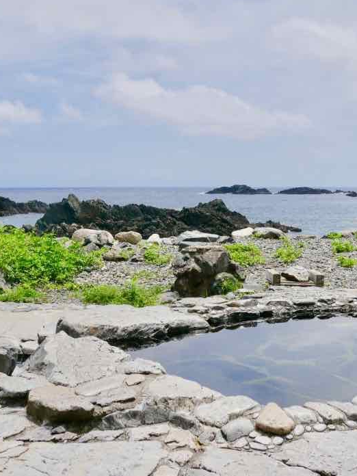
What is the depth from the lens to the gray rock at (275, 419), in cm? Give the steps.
Edge pixels: (255, 422), (295, 422)
Real size across the view ≈ 29.9 cm
Size in the image = 295 − 255 = 40 px
Focal length ≈ 540 px
Depth = focal length × real size / size in the image = 540 × 29.9 / 40 = 403.6 cm
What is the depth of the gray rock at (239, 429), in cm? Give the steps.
Edge pixels: (222, 435), (253, 423)
Real size across the view ≈ 24.3 cm
Size in the image = √((253 − 222)² + (435 − 423)²) = 33 px
Depth = focal length × real size / size in the image = 540 × 24.3 / 33 = 397.6 cm
